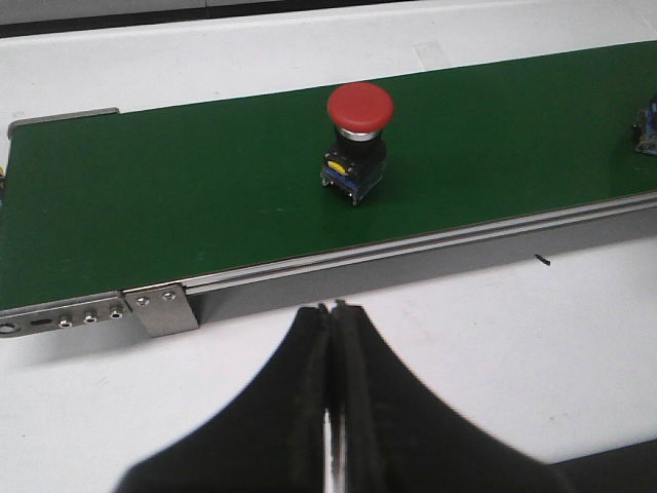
Comparing how far the spot at <313, 393> and the spot at <222, 193> are from the camera, the farther is the spot at <222, 193>.
The image puts the spot at <83, 222> at a depth of 32.4 cm.
From the spot at <27, 84> to the spot at <607, 64> it is 52.8 cm.
Ranking the spot at <600, 224> and the spot at <27, 84> by depth, the farther comes out as the spot at <27, 84>.
The spot at <607, 64> is at a depth of 42.9 cm.
Relative to the camera, the spot at <236, 92> sits at a depth of 49.3 cm.
